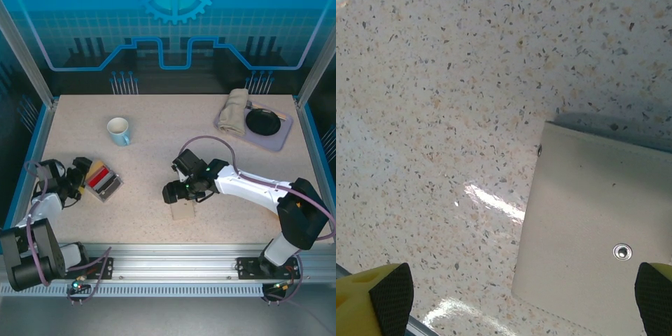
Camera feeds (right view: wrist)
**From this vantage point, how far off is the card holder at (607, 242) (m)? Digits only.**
0.140

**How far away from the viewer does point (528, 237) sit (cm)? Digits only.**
15.9

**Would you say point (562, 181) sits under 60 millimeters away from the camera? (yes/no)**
No

